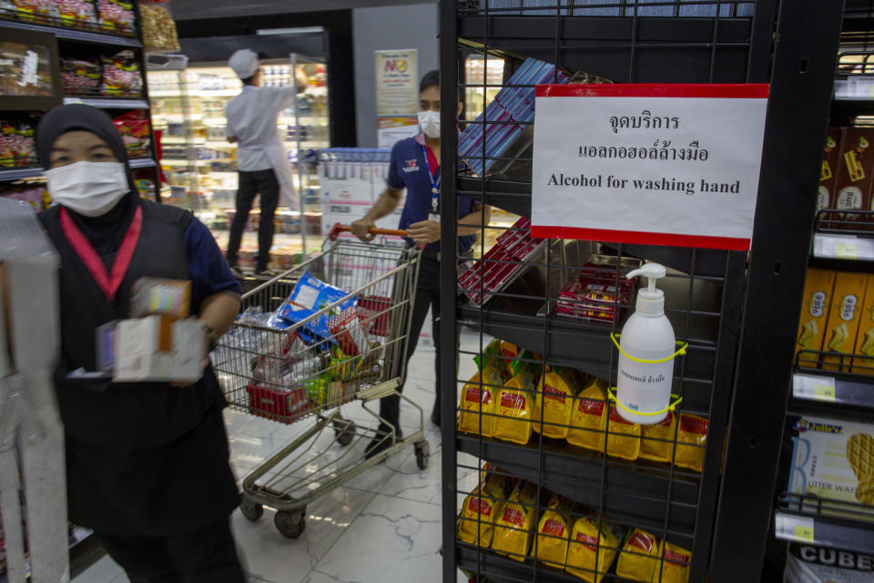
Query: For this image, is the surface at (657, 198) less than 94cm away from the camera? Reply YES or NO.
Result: NO
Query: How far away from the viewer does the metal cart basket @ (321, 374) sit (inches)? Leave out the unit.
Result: 96.3
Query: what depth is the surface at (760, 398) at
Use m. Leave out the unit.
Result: 1.460
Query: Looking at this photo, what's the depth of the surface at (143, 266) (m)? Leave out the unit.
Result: 1.780
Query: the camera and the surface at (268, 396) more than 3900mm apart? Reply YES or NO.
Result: NO
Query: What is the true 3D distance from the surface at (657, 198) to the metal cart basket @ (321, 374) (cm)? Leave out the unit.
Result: 132.4
